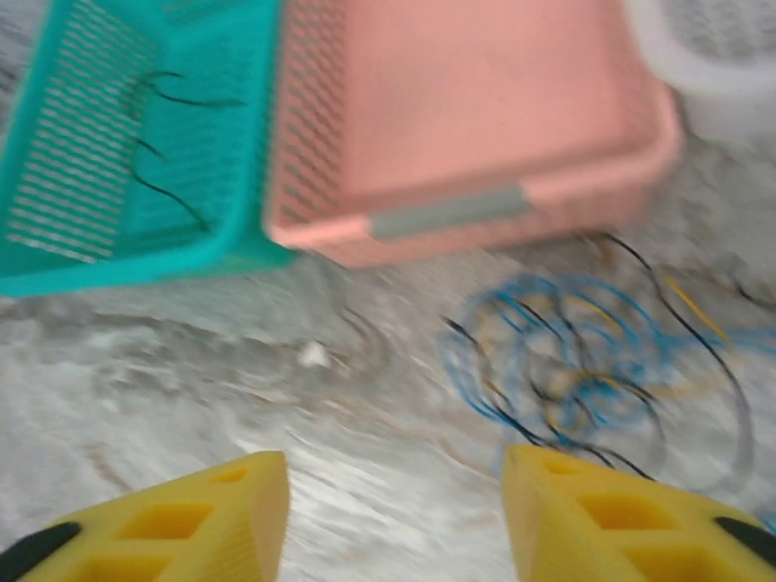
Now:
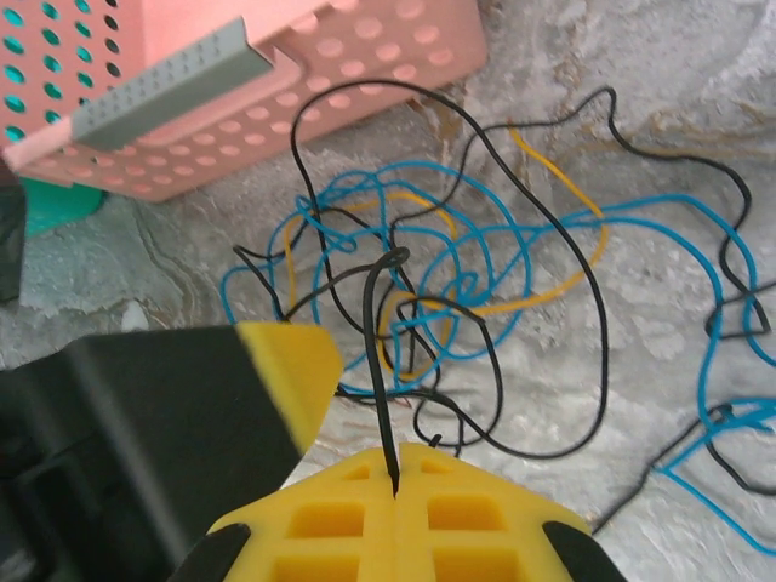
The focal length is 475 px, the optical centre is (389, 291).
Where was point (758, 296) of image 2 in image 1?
out of view
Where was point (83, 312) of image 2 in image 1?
[264, 343]
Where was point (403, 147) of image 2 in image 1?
[568, 264]
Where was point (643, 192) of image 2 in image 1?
[754, 327]
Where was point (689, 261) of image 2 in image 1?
out of view
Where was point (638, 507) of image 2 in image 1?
hidden
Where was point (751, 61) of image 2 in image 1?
out of view
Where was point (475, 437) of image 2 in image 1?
hidden
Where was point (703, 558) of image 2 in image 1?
out of view
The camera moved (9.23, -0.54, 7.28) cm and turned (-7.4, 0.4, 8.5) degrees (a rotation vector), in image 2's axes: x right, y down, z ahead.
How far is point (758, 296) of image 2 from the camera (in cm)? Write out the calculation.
In image 1: out of view, so can't triangulate
Depth ~ 14.5 cm
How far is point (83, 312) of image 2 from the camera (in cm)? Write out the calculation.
In image 1: (264, 343)
Lens distortion: small
Corrected for the turn = (264, 343) rotated by (7.4, -0.4, -8.5) degrees = (266, 300)
Disparity in x = 266 - 83 = 183 px
Pixels from centre = 266 - 389 = -123 px
Depth = (focal length * move right - pixels from centre * move ahead) / disparity = (475 * 9.23 - (-123) * 7.28) / 183 = (4384.25 - (-895.44)) / 183 = 5279.69 / 183 = 28.9 cm
